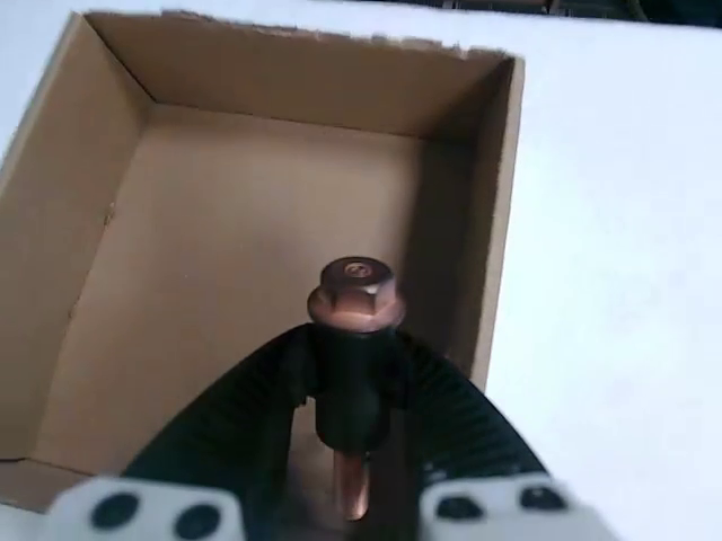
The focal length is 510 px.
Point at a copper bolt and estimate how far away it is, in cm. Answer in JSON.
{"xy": [350, 467], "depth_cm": 14.3}
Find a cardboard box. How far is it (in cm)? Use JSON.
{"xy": [196, 160], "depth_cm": 23.2}
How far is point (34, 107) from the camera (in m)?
0.191
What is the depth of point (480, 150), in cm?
21.5
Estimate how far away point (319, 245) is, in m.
0.215
